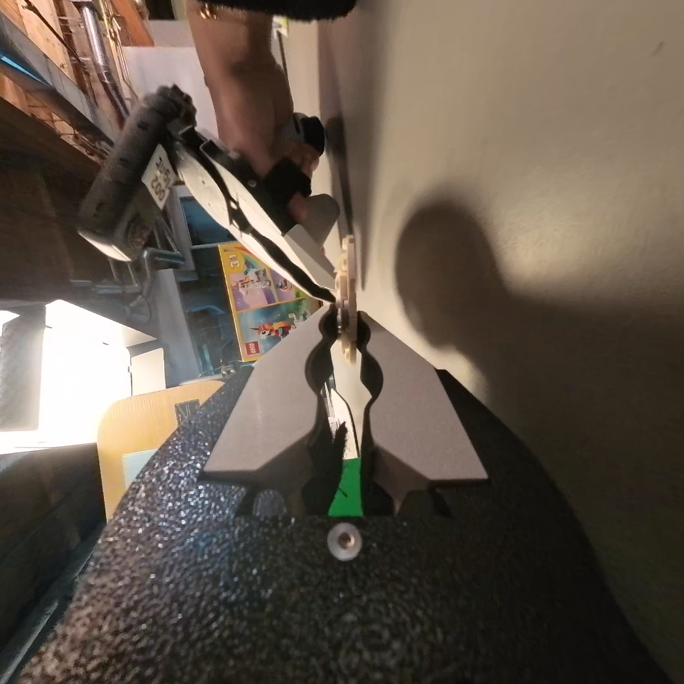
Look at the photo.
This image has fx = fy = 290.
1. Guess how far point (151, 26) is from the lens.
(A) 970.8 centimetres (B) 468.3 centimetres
B
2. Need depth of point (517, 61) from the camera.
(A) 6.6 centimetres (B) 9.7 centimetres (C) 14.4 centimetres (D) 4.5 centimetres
A
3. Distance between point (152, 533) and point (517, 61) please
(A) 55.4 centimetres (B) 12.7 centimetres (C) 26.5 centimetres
B
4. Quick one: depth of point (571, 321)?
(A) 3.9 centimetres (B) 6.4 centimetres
B
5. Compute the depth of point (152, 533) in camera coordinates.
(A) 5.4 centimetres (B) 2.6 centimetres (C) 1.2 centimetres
A
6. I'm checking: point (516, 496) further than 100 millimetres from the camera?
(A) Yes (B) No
B
